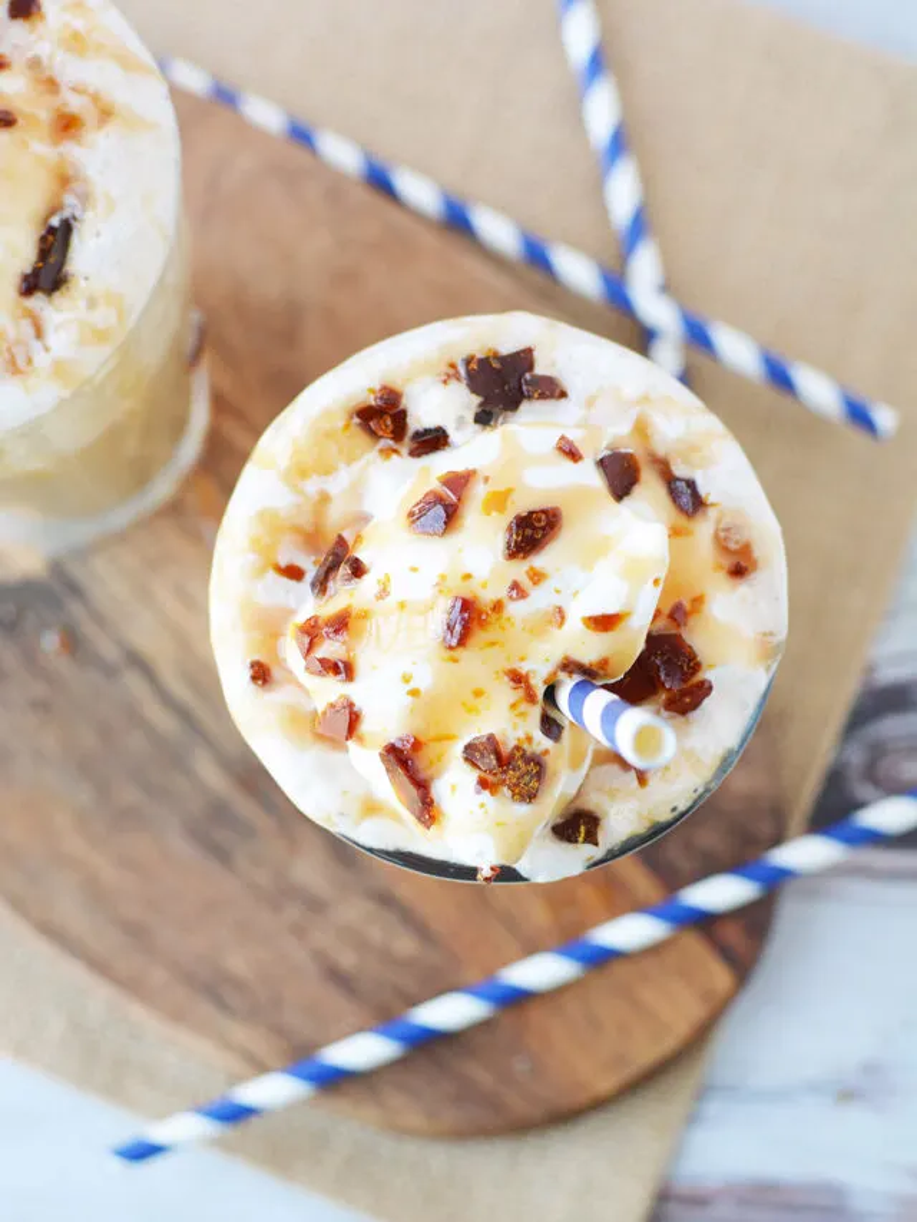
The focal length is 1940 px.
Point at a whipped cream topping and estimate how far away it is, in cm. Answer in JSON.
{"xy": [482, 606], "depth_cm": 28.4}
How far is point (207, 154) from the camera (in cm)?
39.1
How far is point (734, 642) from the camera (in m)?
0.301
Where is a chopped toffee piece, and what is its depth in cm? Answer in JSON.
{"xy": [409, 781], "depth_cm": 28.6}
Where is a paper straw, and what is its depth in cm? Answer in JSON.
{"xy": [545, 258], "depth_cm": 39.5}
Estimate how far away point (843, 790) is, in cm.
40.2
